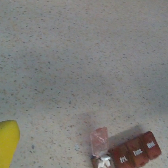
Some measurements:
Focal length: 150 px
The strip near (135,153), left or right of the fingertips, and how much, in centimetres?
right: 6.4 cm

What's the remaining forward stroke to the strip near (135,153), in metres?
around 0.087 m

